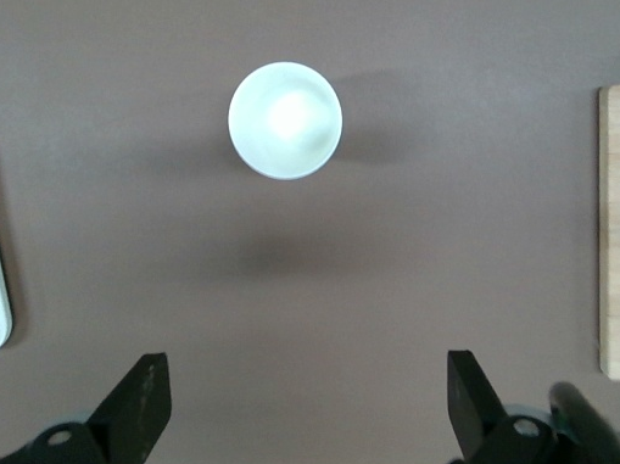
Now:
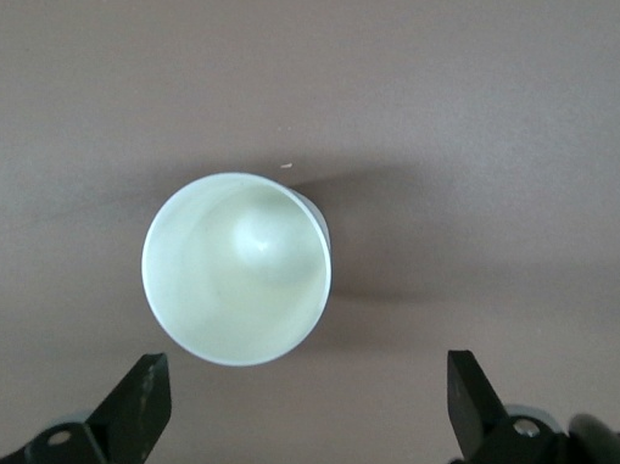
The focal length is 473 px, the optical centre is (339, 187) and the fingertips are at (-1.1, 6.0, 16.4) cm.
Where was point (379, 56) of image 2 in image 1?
out of view
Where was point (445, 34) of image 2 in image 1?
out of view
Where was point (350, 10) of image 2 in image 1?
out of view
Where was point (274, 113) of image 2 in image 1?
[300, 34]
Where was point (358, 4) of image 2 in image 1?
out of view
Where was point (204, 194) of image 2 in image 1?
[264, 78]
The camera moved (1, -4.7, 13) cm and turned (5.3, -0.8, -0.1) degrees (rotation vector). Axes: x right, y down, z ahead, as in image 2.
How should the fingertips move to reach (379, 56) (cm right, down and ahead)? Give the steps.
Match in image 1: out of view, so can't triangulate
Estimated depth ≈ 25.7 cm
Right of the camera = (x - centre x) * depth / focal length = (379 - 339) * 25.7 / 473 = 2.2 cm
Down from the camera = (y - centre y) * depth / focal length = (56 - 187) * 25.7 / 473 = -7.1 cm
From the fingertips = (right, down, depth) - fingertips = (2.2, -7.1, 25.7) - (-1.1, 6.0, 16.4) = (3.3, -13.1, 9.3) cm
Between the fingers? no
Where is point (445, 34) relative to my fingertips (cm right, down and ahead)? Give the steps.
Match in image 1: out of view, so can't triangulate
Estimated depth ≈ 25.3 cm
Right of the camera = (x - centre x) * depth / focal length = (445 - 339) * 25.3 / 473 = 5.7 cm
Down from the camera = (y - centre y) * depth / focal length = (34 - 187) * 25.3 / 473 = -8.2 cm
From the fingertips = (right, down, depth) - fingertips = (5.7, -8.2, 25.3) - (-1.1, 6.0, 16.4) = (6.8, -14.2, 8.9) cm
Between the fingers? no
